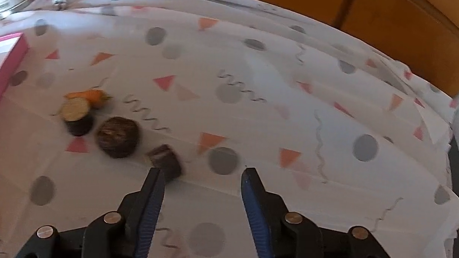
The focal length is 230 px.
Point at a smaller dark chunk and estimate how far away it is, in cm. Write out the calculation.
Position in the image: (166, 159)
Opposite edges: (157, 147), (175, 179)
Apparent size = √((175 - 157)² + (179 - 147)²) = 37 px
Physical size ≈ 3.2 cm
Distance from the camera = focal length · physical size / apparent size = 230 · 3.2 / 37 = 19.9 cm
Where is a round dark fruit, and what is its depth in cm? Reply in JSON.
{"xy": [117, 137], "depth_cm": 20.6}
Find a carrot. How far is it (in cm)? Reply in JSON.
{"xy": [86, 96], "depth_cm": 23.4}
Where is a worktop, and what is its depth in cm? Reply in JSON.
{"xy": [245, 59], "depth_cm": 29.7}
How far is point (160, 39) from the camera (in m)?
0.317
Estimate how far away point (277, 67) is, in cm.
27.8
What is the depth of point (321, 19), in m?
0.356
